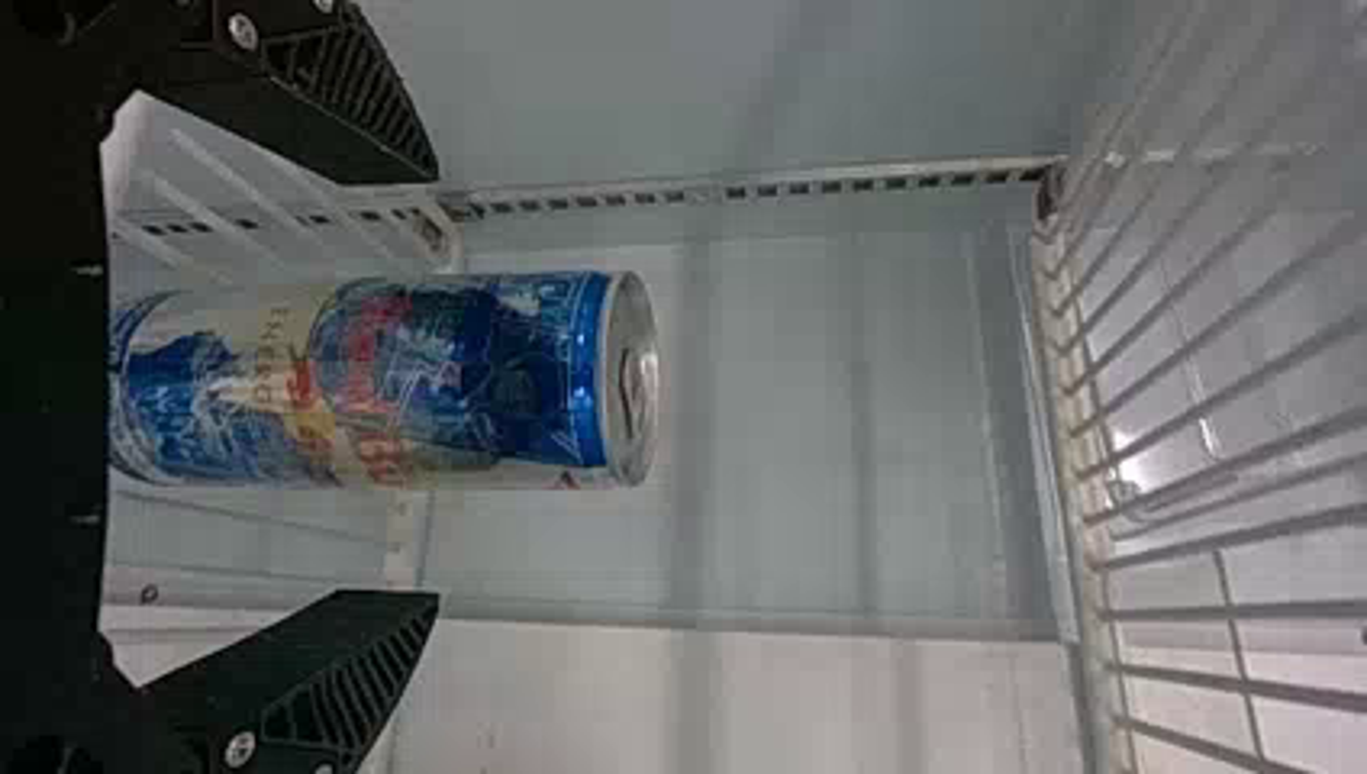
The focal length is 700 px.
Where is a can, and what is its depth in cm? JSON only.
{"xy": [472, 382], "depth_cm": 14.9}
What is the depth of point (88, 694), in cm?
7.6
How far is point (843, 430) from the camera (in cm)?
31.3
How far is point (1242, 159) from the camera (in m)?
0.164
